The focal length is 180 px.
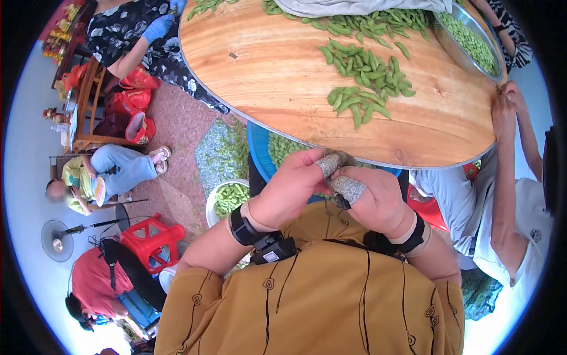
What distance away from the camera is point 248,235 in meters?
0.23

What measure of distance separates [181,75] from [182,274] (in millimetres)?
727

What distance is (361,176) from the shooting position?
192 mm

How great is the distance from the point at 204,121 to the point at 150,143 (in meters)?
0.70

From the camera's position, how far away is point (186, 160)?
1253mm

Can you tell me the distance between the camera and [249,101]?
31.0 cm

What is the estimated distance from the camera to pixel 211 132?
3.905ft

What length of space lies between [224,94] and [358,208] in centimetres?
30.8

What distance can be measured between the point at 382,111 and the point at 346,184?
168 millimetres

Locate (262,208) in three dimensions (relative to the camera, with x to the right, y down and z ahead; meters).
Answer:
(-0.023, 0.044, 0.222)

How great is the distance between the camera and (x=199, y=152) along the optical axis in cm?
121.2

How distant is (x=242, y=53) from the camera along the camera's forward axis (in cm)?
30.8

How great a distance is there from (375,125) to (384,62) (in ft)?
0.42

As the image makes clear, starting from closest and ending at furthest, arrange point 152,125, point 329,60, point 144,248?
point 329,60 → point 144,248 → point 152,125

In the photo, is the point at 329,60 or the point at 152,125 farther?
the point at 152,125

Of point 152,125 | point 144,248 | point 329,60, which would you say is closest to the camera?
point 329,60

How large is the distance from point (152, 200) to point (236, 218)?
1622mm

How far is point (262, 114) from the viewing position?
0.30 metres

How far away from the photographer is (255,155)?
1.516ft

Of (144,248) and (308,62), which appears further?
(144,248)

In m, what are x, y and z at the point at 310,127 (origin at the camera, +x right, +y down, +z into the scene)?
(0.047, -0.073, 0.286)

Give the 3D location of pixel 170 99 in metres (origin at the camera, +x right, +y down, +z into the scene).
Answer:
(-0.970, -0.641, 1.280)
